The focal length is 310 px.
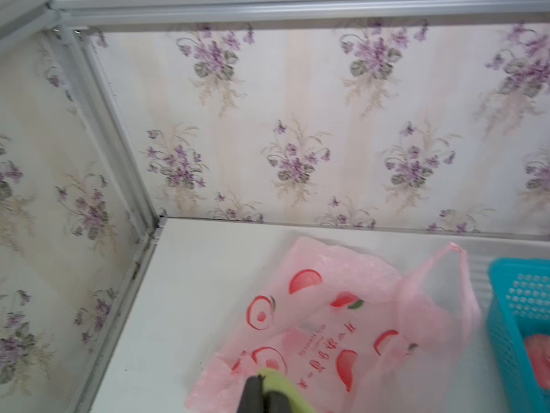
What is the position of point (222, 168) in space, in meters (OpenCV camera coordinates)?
(-0.097, -0.064, 0.566)

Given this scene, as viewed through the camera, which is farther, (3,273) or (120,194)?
(120,194)

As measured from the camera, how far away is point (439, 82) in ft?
1.486

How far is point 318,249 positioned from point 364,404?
0.737 feet

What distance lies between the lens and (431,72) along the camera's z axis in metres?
0.443

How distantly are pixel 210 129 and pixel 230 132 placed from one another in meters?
0.033

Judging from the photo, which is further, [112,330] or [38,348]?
[112,330]

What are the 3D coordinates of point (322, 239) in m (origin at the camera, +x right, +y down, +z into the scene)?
(0.091, 0.061, 0.603)

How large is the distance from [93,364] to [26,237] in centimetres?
22.4

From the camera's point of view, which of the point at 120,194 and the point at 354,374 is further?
the point at 120,194

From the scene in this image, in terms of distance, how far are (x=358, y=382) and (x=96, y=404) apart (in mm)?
369

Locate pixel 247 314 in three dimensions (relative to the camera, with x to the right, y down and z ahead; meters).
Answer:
(-0.043, 0.155, 0.467)

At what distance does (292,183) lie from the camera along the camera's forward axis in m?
0.580

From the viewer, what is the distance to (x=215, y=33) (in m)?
0.417

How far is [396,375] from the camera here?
437mm

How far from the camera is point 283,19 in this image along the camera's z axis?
15.91 inches

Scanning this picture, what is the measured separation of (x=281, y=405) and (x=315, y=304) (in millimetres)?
447

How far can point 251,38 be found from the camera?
41.9 centimetres

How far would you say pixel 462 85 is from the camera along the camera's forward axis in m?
0.455

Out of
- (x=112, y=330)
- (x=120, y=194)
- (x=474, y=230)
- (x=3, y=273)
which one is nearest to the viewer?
(x=3, y=273)

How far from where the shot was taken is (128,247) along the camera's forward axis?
2.030ft

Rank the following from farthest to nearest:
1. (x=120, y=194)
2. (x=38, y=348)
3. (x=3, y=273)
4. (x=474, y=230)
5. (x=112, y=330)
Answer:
(x=474, y=230) > (x=120, y=194) > (x=112, y=330) > (x=38, y=348) > (x=3, y=273)

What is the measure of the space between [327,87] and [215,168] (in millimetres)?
234
